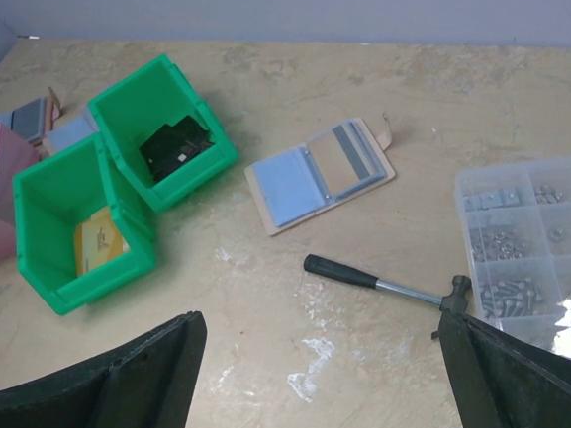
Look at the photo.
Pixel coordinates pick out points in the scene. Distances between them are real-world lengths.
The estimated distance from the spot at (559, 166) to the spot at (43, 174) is 58 cm.
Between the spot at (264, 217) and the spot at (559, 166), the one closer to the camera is the spot at (559, 166).
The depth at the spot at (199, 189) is 56 cm.
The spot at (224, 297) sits 47 cm from the camera.
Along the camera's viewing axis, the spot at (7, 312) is 56 cm out.
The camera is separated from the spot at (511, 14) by 49 cm.
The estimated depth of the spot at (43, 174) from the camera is 55 cm.
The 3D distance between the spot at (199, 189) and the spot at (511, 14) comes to 44 cm.
